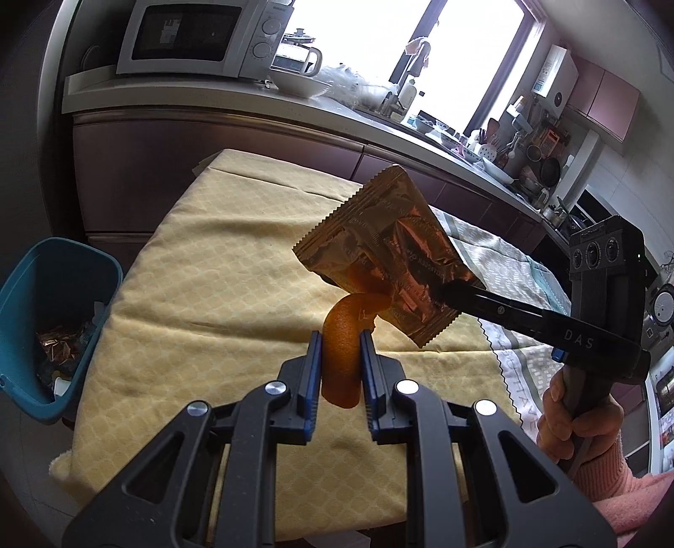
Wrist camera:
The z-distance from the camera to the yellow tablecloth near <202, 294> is 17.1 centimeters.
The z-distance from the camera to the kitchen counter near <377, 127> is 56.8 centimeters.
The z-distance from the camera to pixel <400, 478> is 12.7 centimeters.
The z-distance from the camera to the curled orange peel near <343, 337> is 11.3 centimeters.
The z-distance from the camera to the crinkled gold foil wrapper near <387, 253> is 15.8 centimeters.
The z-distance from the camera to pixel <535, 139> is 138.6 centimeters.
